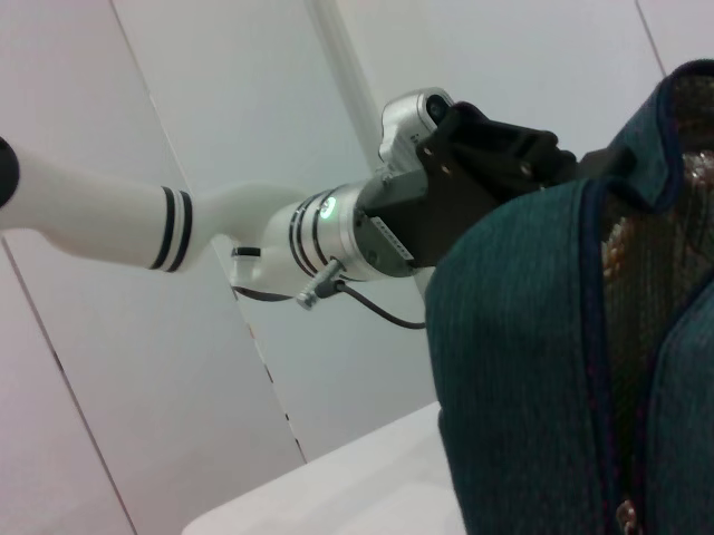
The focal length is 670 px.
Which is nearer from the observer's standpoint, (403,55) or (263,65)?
(403,55)

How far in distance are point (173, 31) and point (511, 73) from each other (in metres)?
0.829

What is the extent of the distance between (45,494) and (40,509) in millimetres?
33

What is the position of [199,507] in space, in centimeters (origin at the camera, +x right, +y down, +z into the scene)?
(-35.8, 51.5, 147.5)

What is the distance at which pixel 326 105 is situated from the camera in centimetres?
141.0

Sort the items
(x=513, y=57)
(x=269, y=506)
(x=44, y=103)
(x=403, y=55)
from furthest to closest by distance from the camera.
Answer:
(x=44, y=103) → (x=403, y=55) → (x=513, y=57) → (x=269, y=506)

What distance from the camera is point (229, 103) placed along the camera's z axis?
1.410m

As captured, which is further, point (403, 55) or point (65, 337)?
point (65, 337)

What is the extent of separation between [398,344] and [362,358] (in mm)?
87

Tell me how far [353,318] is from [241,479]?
1.419ft

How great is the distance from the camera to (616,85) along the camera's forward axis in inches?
27.37

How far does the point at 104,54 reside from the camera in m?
1.397

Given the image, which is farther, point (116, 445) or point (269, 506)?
point (116, 445)

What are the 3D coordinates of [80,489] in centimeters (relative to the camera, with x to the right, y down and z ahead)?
(-58.9, 45.6, 141.6)

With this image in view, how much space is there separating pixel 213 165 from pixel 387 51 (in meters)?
0.473

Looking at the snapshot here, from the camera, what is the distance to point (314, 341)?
148.9cm

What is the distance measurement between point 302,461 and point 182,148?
0.732 metres

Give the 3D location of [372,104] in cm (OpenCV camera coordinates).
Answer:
(1.5, -33.3, 135.4)

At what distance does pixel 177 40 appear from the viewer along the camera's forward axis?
139.7 cm

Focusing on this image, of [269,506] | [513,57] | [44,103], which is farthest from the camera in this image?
[44,103]

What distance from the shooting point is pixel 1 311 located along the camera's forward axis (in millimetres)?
1383

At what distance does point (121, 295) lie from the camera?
4.724 feet

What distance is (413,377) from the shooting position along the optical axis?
1.497 metres
